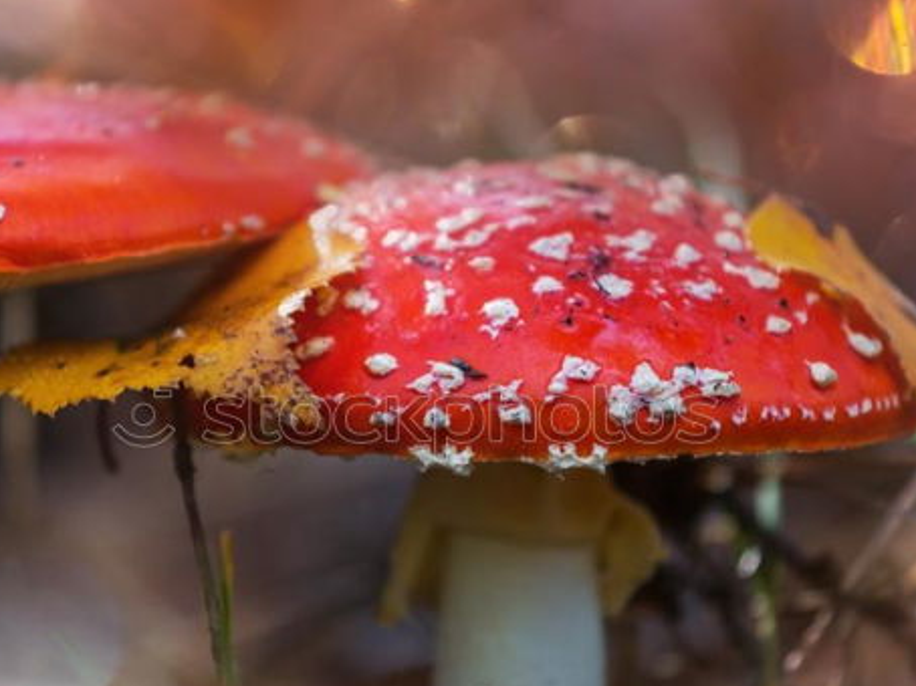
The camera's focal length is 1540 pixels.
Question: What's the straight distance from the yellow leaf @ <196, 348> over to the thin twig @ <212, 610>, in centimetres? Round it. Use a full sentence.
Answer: The Euclidean distance from the yellow leaf @ <196, 348> to the thin twig @ <212, 610> measures 4 cm.

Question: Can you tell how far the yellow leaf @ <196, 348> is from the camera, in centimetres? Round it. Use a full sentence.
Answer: The yellow leaf @ <196, 348> is at a depth of 21 cm.

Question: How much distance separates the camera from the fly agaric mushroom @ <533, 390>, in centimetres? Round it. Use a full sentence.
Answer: The range from the camera to the fly agaric mushroom @ <533, 390> is 19 cm.

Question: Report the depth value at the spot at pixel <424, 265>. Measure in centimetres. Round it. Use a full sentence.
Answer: Relative to the camera, the spot at pixel <424, 265> sits at a depth of 21 cm.

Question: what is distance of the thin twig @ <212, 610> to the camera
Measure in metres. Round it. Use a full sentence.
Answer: Seen from the camera, the thin twig @ <212, 610> lies at a depth of 0.22 m.

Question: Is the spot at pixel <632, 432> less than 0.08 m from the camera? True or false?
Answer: false

